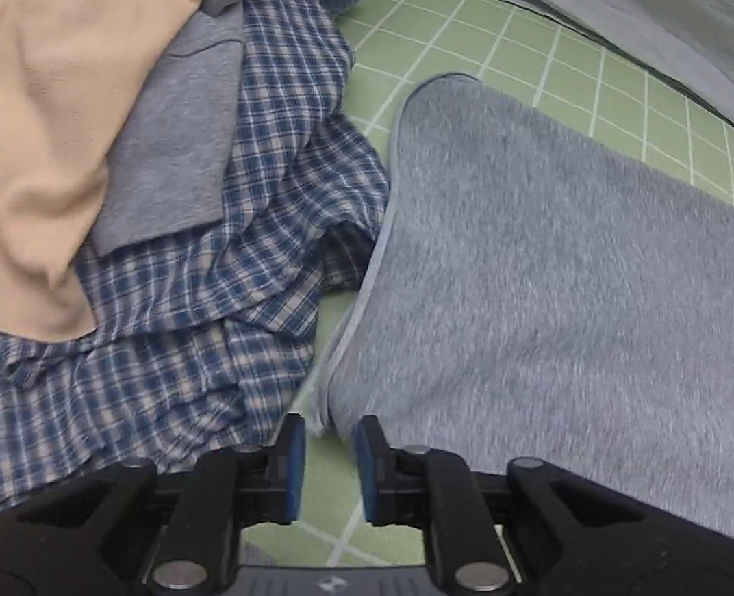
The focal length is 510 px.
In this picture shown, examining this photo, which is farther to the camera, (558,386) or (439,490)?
(558,386)

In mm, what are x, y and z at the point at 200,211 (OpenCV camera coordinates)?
(-64, -34, 187)

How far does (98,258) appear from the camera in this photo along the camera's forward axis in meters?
0.185

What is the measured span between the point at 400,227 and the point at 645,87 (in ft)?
0.824

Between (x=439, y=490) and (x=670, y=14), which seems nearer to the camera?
(x=439, y=490)

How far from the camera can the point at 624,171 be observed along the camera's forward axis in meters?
0.268

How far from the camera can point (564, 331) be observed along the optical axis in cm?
21.3

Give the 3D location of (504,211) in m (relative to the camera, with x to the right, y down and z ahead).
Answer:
(0.067, -0.042, 0.241)

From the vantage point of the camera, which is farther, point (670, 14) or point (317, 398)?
point (670, 14)

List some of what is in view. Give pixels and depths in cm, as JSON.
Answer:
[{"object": "green grid mat", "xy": [502, 35], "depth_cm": 32.1}, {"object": "grey garment", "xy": [606, 288], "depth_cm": 22.8}]

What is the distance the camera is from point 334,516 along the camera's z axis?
0.554 feet

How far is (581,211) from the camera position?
0.248m

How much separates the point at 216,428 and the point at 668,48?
404 mm

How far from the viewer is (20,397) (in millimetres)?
166

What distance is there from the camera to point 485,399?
18.9cm

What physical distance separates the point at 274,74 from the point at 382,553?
0.665 feet

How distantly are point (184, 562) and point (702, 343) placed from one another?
0.253 m

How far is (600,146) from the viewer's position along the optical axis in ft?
0.902
